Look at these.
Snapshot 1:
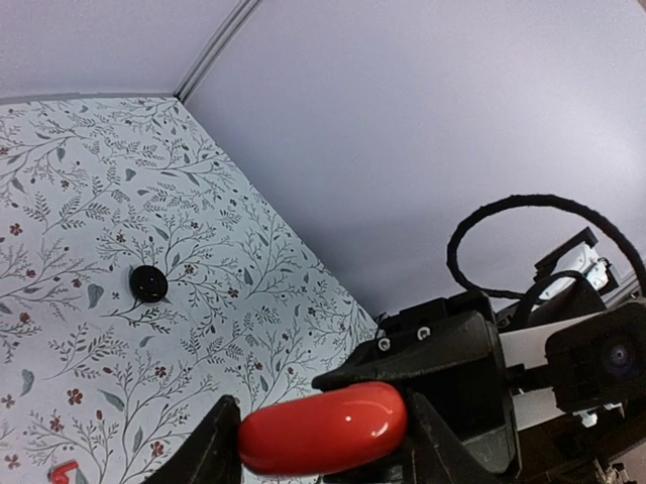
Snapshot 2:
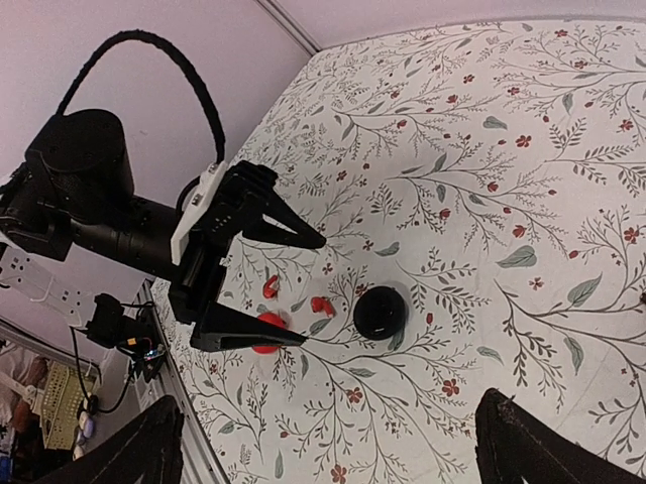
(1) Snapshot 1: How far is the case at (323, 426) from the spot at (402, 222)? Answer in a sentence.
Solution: The case at (323, 426) and the spot at (402, 222) sit about 25.9 in from each other.
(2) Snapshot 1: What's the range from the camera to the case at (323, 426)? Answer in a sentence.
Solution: The case at (323, 426) lies at roughly 2.8 in from the camera.
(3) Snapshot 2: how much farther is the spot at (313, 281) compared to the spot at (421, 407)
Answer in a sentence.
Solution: Behind the spot at (421, 407), at a greater camera distance, sits the spot at (313, 281), by 5.8 in.
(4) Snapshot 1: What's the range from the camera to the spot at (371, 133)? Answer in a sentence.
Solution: The depth of the spot at (371, 133) is 26.4 in.
